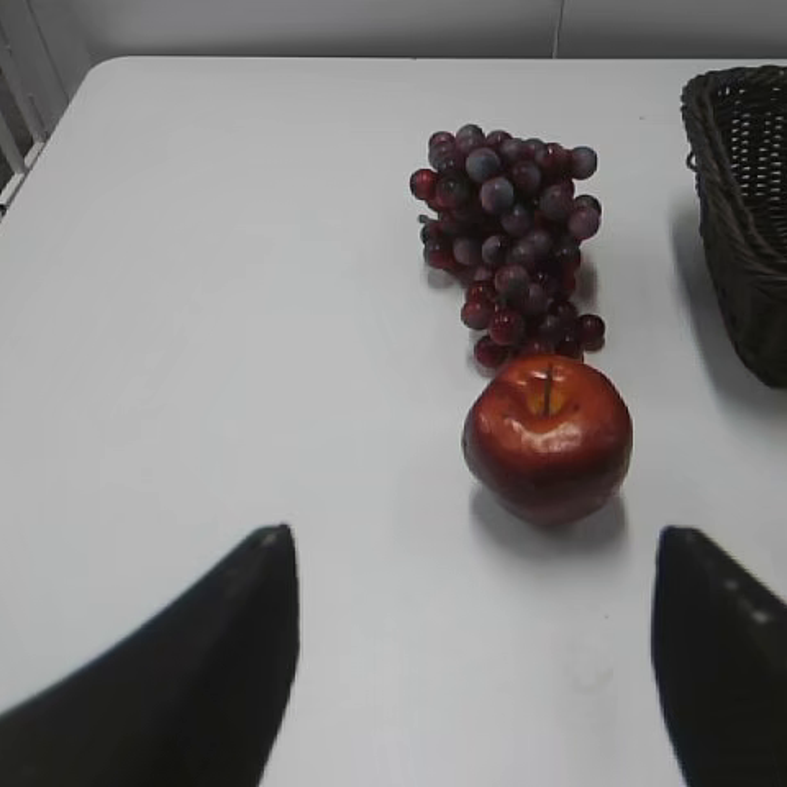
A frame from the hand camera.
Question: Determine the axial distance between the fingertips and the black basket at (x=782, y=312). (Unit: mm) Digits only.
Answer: 238

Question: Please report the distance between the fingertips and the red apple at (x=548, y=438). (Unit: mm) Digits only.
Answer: 193

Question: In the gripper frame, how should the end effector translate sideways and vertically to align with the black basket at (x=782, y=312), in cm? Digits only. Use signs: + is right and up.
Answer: (13.7, -2.8)

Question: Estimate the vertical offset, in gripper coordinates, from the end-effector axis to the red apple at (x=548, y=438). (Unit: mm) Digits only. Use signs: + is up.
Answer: -61

